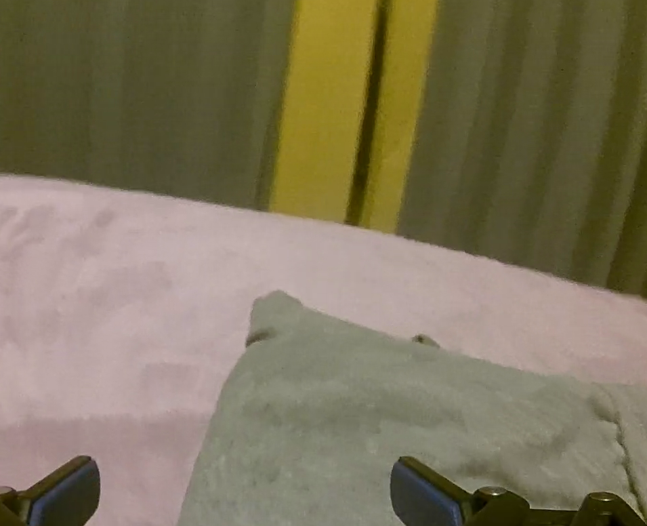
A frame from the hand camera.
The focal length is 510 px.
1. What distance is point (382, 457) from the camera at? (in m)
0.273m
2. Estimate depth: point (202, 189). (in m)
1.308m
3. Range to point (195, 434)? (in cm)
29.9cm
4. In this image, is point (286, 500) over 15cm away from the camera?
yes
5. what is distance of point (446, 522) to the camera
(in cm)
9.9cm
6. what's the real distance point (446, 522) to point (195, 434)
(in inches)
9.2in
